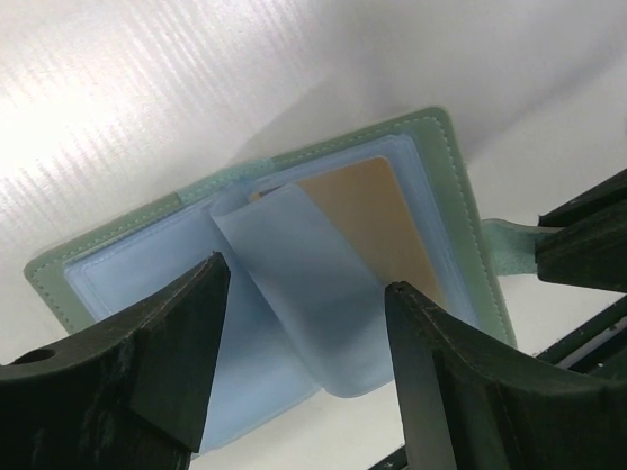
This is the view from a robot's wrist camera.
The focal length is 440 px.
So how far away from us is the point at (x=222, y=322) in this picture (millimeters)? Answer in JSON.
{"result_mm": 152}
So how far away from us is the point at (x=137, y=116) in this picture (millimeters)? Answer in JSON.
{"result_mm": 151}
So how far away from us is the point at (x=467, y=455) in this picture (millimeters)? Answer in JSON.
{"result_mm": 70}
